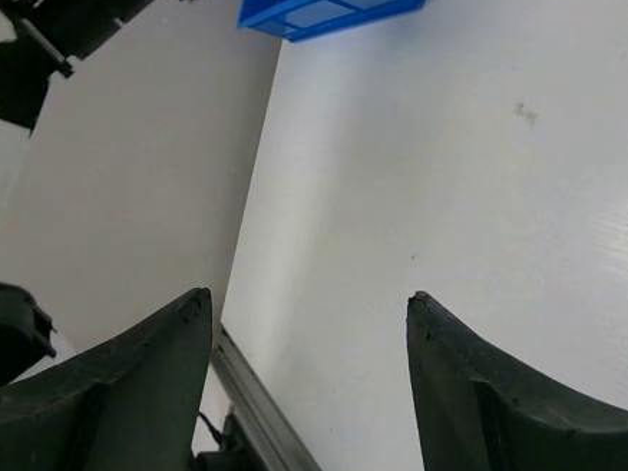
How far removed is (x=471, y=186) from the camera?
1.447ft

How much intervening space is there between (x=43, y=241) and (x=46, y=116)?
0.609 ft

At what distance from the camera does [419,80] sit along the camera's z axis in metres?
0.527

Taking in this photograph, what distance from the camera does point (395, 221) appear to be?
20.84 inches

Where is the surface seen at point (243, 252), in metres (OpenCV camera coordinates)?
(-0.112, 0.027, 0.897)

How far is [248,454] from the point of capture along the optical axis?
0.739 meters

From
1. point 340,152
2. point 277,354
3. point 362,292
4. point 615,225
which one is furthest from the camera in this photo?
point 277,354

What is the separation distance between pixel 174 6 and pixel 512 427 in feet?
2.927

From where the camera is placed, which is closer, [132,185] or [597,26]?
[597,26]

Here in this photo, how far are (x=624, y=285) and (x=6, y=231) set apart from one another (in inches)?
32.01

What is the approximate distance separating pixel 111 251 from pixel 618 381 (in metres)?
0.766

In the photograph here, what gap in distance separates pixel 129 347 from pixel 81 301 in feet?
2.843

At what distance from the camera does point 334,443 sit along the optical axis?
1.870ft

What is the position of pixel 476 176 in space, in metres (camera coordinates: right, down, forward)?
(0.128, -0.046, 0.437)

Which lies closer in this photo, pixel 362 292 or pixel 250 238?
pixel 362 292

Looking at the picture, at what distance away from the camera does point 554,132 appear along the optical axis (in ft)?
1.229

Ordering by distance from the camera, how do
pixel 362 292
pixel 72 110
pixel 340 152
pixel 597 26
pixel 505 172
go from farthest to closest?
pixel 72 110, pixel 340 152, pixel 362 292, pixel 505 172, pixel 597 26

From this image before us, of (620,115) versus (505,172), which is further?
(505,172)

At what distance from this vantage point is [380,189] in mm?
561

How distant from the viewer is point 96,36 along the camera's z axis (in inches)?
19.25

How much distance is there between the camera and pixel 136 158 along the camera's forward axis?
34.43 inches

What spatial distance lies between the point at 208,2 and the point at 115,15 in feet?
1.338

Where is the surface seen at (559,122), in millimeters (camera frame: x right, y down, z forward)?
(166, -76, 372)
